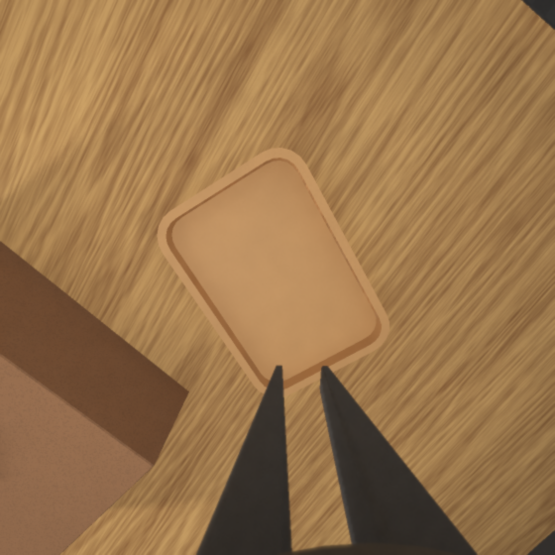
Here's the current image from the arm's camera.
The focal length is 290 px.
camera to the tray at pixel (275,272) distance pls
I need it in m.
0.248
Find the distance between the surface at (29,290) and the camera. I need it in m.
0.228
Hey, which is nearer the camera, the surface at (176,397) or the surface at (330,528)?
surface at (176,397)
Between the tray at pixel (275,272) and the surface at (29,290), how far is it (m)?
0.194
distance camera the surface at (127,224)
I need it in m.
0.242
